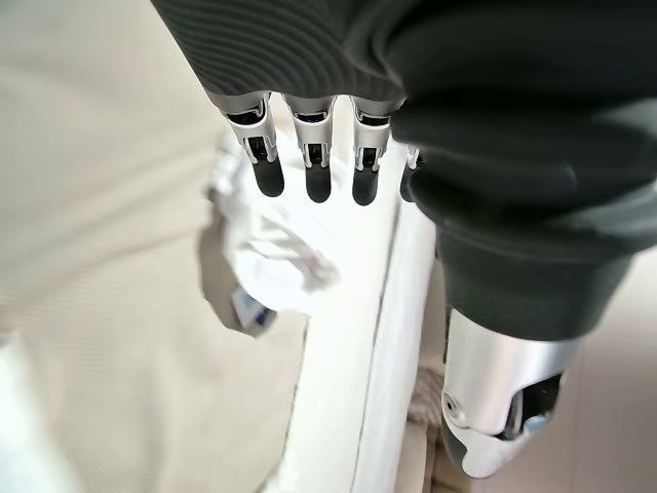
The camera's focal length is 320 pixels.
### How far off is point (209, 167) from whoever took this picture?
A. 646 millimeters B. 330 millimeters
B

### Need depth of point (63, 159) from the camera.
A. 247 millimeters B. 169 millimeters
A

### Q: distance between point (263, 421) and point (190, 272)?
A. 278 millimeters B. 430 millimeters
A

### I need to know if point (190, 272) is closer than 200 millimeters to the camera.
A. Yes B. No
B

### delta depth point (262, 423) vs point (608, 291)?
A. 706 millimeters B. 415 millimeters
B

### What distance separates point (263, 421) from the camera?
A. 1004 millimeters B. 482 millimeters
B

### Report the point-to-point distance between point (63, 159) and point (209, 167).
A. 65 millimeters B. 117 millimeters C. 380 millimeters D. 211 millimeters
B

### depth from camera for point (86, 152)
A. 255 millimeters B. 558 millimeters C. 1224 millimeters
A

